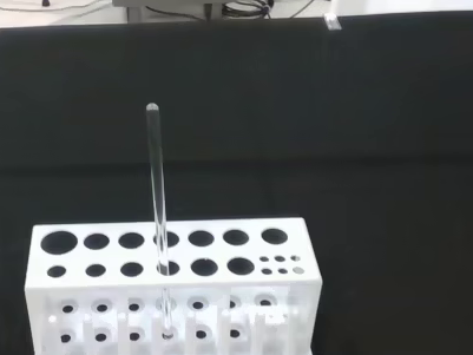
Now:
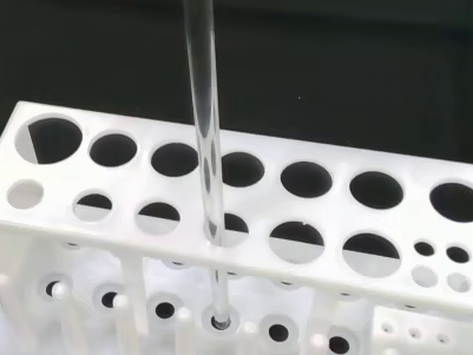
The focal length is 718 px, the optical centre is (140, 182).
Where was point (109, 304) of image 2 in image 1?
[102, 339]
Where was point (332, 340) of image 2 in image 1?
[231, 331]
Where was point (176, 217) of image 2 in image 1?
[141, 268]
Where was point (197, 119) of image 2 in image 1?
[155, 205]
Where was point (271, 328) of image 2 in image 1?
[197, 332]
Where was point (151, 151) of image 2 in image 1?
[117, 239]
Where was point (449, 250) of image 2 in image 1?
[275, 257]
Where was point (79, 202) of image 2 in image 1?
[87, 270]
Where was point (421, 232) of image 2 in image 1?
[261, 252]
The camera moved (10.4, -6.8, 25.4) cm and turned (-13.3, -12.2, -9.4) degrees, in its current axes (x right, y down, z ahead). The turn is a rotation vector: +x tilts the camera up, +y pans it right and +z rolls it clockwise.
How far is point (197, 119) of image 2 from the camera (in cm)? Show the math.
Same point in image 1: (155, 205)
Lens distortion: small
Without the rotation = (155, 205) rotated by (13.3, 12.2, 9.4) degrees = (323, 50)
Shift in x = 323 - 197 = 126 px
Pixels from centre = 323 - 140 = 183 px
Depth = (focal length * move right - pixels from centre * move ahead) / shift = (718 * 10.4 - 183 * 25.4) / 126 = (7467.2 - 4648.2) / 126 = 2819 / 126 = 22.4 cm
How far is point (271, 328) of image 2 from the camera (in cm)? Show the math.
Same point in image 1: (197, 332)
Lens distortion: small
Without the rotation = (197, 332) rotated by (13.3, 12.2, 9.4) degrees = (340, 186)
Shift in y = 186 - 328 = -142 px
Pixels from centre = 186 - 182 = 4 px
Depth = (focal length * move down - pixels from centre * move ahead) / shift = (718 * (-6.8) - 4 * 25.4) / (-142) = (-4882.4 - 101.6) / (-142) = -4984 / (-142) = 35.1 cm
